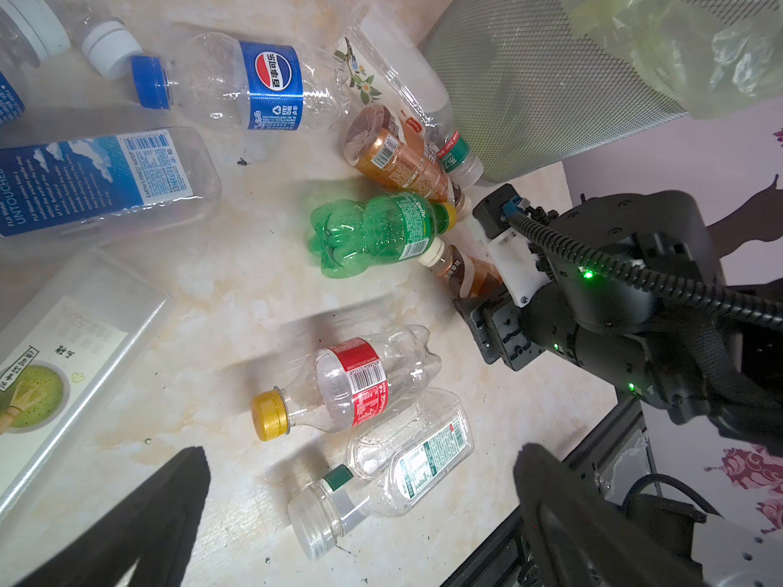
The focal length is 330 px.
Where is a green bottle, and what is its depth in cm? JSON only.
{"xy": [384, 231], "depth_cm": 28.0}
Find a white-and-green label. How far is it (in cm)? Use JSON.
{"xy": [424, 463], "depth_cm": 26.5}
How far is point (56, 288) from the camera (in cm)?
16.4
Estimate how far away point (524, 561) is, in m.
0.39
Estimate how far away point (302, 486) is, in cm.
27.1
